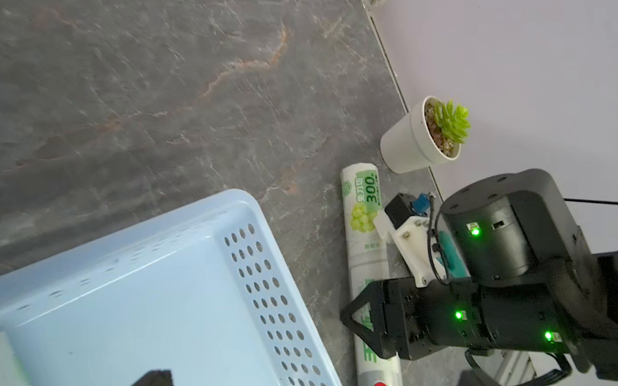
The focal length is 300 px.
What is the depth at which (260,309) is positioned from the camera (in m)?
0.26

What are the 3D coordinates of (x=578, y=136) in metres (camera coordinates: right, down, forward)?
(0.415, -0.079, 0.472)

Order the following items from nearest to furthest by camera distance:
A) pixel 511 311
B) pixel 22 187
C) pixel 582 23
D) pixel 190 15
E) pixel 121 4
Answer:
1. pixel 511 311
2. pixel 22 187
3. pixel 121 4
4. pixel 190 15
5. pixel 582 23

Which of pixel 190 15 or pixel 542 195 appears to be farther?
pixel 190 15

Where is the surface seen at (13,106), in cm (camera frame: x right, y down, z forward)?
(-22.0, -5.9, 22.9)

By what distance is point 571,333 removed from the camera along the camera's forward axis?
0.557 feet

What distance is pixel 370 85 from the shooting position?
519 mm

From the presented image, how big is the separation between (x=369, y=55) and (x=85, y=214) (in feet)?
1.58

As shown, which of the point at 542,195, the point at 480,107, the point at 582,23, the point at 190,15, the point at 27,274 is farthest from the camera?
the point at 480,107

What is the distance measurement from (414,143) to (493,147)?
227 mm

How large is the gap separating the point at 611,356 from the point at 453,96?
51.3 cm

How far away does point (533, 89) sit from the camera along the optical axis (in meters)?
0.50

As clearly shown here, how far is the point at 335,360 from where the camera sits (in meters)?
0.32

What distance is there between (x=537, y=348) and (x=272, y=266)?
186mm

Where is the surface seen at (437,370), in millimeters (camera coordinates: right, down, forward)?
(182, 237, 413)

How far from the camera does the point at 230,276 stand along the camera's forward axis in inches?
10.97

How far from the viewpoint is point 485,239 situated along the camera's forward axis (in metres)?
0.18

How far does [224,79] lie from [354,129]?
0.658 feet

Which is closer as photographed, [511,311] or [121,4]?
[511,311]

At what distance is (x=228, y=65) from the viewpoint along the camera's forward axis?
357mm

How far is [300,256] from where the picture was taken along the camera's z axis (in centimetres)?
33.8

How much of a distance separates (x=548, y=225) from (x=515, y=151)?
0.43 metres

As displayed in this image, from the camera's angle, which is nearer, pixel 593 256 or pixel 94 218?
pixel 593 256
